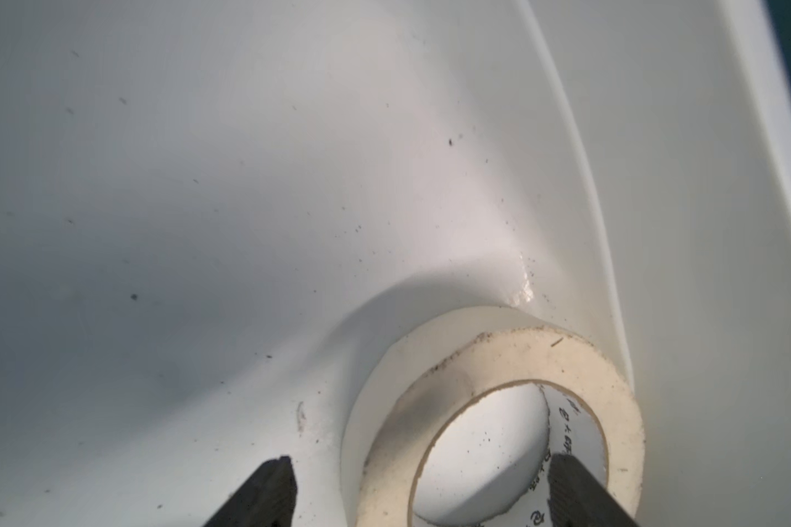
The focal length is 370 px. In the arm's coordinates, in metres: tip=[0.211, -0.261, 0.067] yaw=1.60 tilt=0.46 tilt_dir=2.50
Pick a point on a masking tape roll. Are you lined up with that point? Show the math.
Masking tape roll: pixel (480, 350)
Spot straight below the gripper: (407, 407)
Error right in the image ≈ 0.023 m
Error up in the image ≈ 0.015 m
Image right, in the arm's axes = (cos(yaw), sin(yaw)) = (cos(1.60), sin(1.60)) = (-0.029, 1.000)
Image up, in the arm's axes = (-sin(yaw), cos(yaw)) = (-1.000, -0.029)
Move = error right × image right + error up × image up = 0.023 × (-0.029, 1.000) + 0.015 × (-1.000, -0.029) = (-0.016, 0.023) m
Target = tip + move = (0.211, -0.261) + (-0.016, 0.023) = (0.195, -0.238) m
Length of the move = √((-0.016)² + 0.023²) = 0.028 m
Lined up (within 0.02 m)? 0.028 ≥ 0.02, so no
